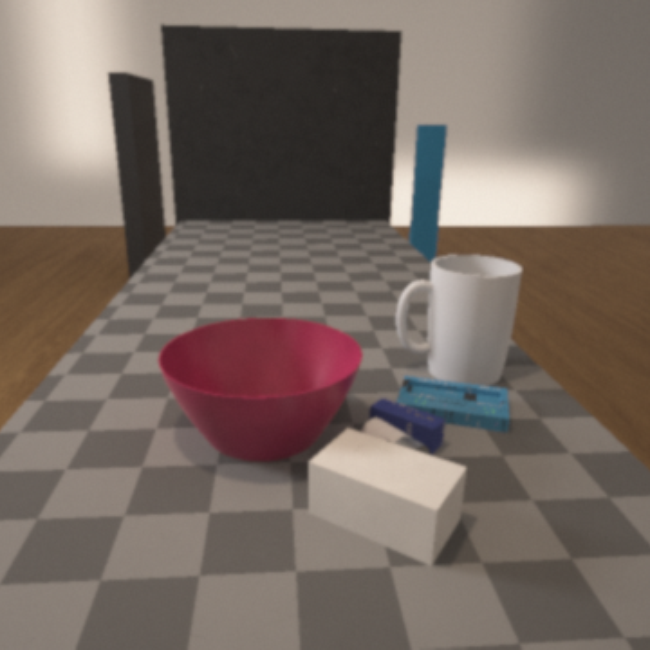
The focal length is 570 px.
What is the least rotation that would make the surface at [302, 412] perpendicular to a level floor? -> 22 degrees
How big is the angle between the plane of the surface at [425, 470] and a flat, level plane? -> 0 degrees
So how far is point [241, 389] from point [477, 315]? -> 9 in
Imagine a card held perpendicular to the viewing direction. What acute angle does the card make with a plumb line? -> 20 degrees
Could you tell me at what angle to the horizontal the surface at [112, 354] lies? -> 0 degrees
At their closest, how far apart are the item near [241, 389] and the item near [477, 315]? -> 3 in
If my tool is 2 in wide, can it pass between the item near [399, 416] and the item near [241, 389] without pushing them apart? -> No
